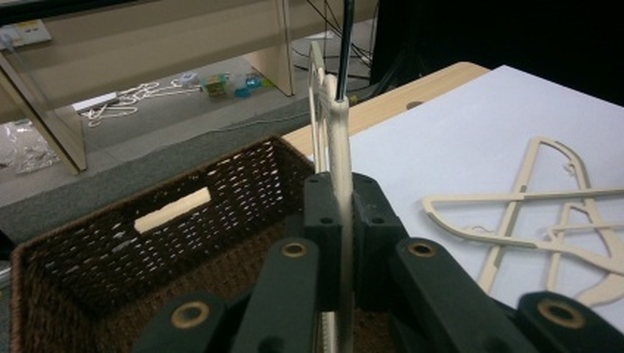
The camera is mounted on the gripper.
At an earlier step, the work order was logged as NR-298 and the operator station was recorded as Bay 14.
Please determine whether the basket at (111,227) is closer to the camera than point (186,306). No.
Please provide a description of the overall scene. A dark gripper holds a cream-coloured hanger upright in the centre of the view. A brown woven basket stands on the left, and further cream hangers lie on a white surface on the right. Behind them, assorted items are scattered on a grey floor near some furniture.
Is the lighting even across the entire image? No, the upper right background is very dark, whereas the white surface on the right is bright.
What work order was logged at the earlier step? The work order was logged as NR-298.
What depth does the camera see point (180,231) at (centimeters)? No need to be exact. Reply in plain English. The range from the camera to point (180,231) is 36 centimeters.
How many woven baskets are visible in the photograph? One woven basket is visible.
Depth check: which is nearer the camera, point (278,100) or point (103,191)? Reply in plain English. Checking point (278,100) against point (103,191), the one with less depth is point (103,191).
